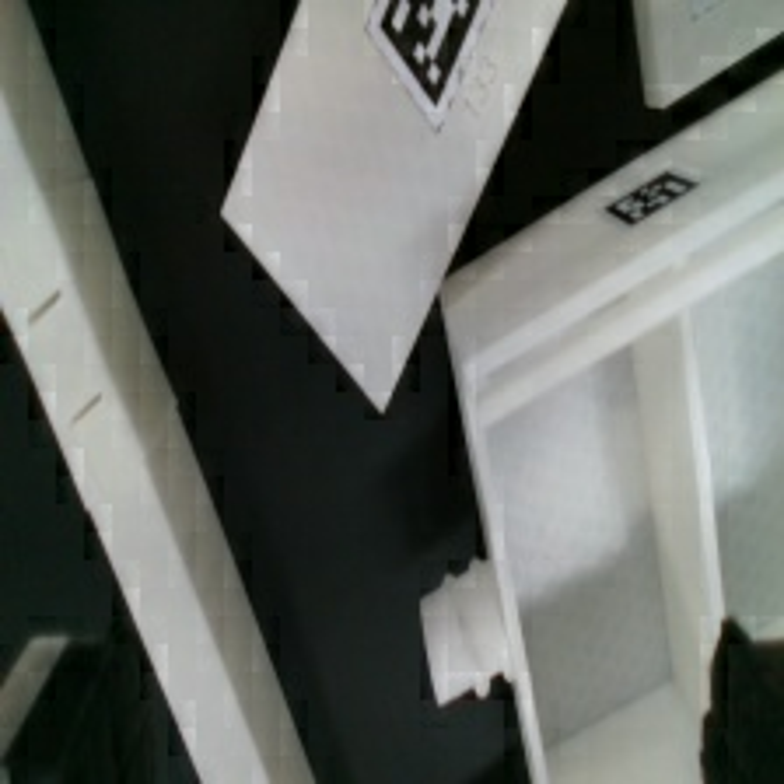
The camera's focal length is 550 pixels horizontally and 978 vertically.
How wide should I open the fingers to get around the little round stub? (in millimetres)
About 24 mm.
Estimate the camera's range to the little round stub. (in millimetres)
That's 178 mm.
